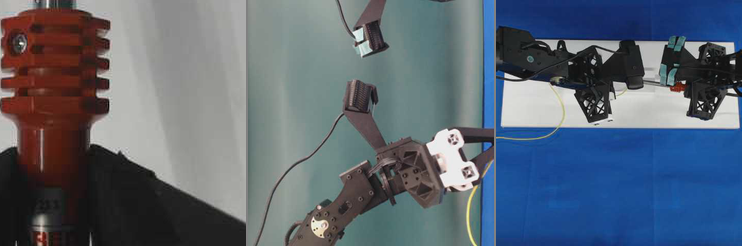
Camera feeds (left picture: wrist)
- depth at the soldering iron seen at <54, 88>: 15 centimetres.
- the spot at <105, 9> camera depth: 21 centimetres.
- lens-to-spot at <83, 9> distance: 21 centimetres.
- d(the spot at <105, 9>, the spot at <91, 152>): 7 centimetres.
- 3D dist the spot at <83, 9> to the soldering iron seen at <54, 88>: 7 centimetres.
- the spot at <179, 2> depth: 21 centimetres.
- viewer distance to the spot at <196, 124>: 23 centimetres.
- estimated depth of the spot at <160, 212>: 10 centimetres.
